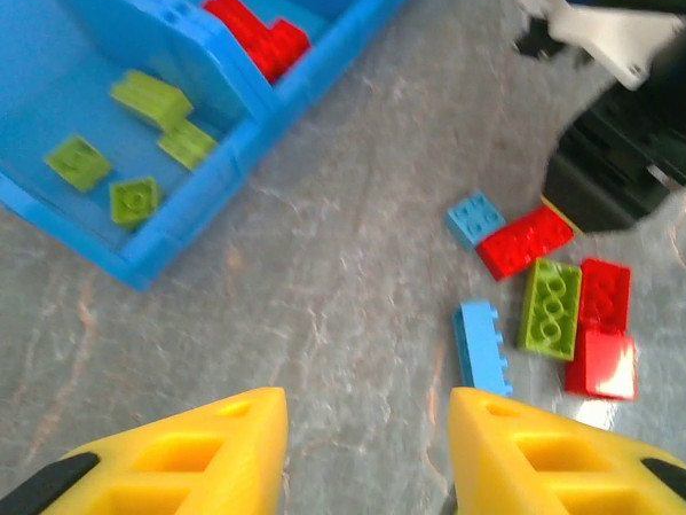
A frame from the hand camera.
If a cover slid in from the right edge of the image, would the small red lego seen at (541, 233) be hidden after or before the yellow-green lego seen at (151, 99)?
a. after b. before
b
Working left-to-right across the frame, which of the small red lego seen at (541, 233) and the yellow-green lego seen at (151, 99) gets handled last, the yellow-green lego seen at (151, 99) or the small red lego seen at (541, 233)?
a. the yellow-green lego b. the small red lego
b
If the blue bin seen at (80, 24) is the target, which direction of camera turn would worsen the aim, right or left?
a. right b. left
a
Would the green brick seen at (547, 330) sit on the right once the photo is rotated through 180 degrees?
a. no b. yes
a
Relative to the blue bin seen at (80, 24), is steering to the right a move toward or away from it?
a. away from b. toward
a
